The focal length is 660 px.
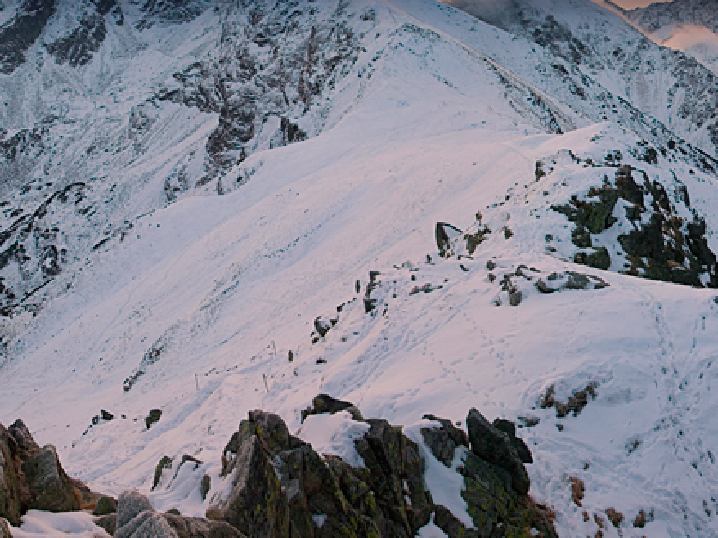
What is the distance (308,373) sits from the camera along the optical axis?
2822cm

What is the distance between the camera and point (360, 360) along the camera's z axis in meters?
27.1

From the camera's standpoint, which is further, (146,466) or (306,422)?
(146,466)

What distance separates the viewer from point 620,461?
20.4 m

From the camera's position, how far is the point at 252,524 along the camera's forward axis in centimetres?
1393

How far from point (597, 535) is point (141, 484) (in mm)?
13711

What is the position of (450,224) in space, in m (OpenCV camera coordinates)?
(5.29, -2.82, 42.65)

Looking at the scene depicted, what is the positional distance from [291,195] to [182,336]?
71.7 ft

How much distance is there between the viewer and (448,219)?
4468 cm

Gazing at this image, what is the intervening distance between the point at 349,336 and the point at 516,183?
2001 cm

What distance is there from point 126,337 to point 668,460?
4047cm

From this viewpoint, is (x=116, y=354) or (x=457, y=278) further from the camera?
(x=116, y=354)

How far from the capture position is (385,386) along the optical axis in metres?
23.9

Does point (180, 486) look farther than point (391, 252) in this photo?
No

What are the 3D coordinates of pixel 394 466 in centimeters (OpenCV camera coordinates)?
(70, 481, 1692)

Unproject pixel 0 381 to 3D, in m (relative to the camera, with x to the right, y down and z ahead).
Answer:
(-31.36, 9.94, 54.04)

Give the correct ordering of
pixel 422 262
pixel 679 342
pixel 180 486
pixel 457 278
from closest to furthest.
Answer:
pixel 180 486 → pixel 679 342 → pixel 457 278 → pixel 422 262

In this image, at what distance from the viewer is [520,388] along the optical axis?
875 inches

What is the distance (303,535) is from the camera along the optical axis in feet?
46.6

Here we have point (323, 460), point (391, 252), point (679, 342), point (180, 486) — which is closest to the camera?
point (323, 460)

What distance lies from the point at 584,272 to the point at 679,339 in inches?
197

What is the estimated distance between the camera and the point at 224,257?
184 ft

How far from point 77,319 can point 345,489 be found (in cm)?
5456
